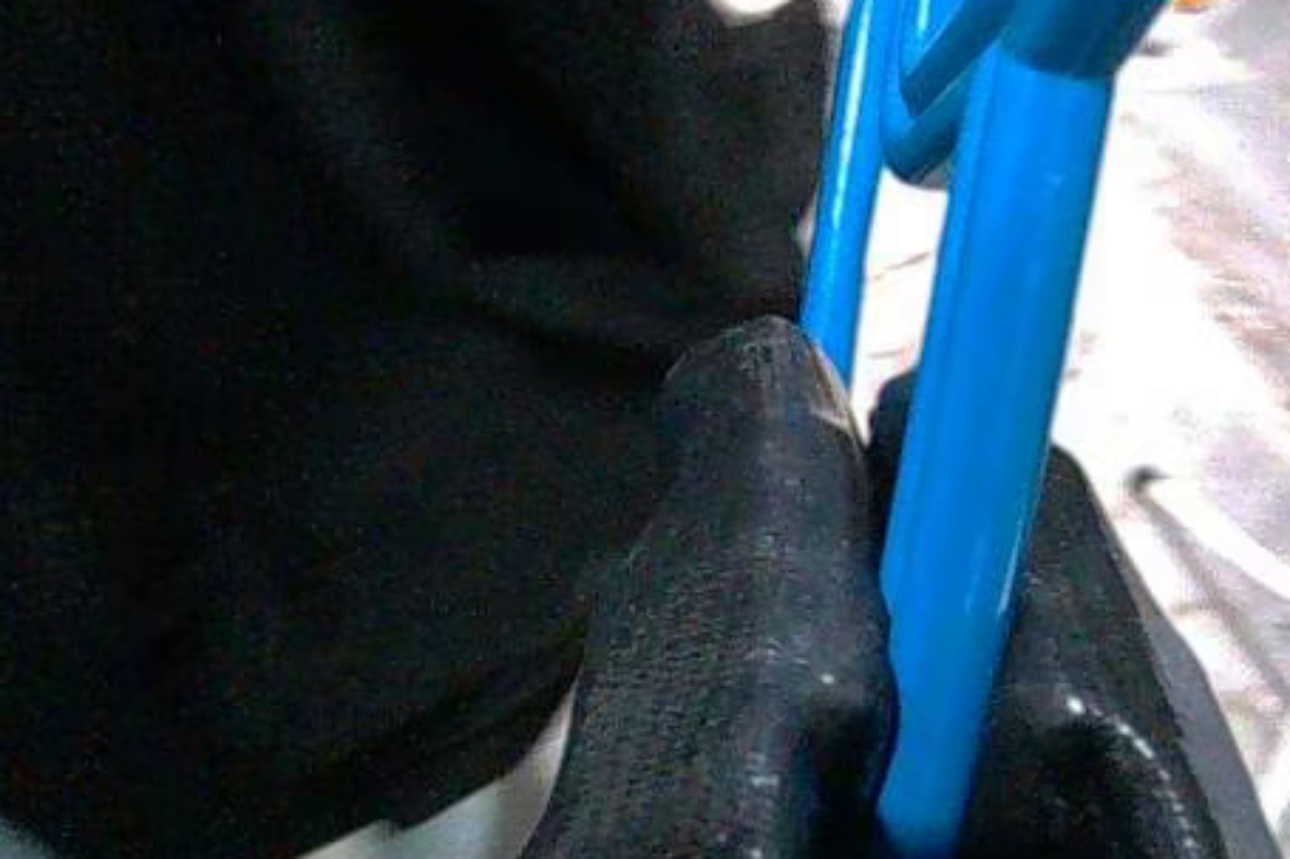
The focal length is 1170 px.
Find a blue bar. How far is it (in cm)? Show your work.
Pixel: (1022, 188)
Edge pixels: (900, 853), (1044, 75)
Span in the image = sqrt((1044 - 900)^2 + (853 - 75)^2) = 791 px
Actual span: about 4.0 cm
Depth = focal length * actual span / span in the image = 1170 * 4.0 / 791 = 5.9 cm
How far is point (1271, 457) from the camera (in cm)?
117.1
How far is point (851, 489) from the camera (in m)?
0.07
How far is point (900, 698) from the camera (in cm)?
6.0
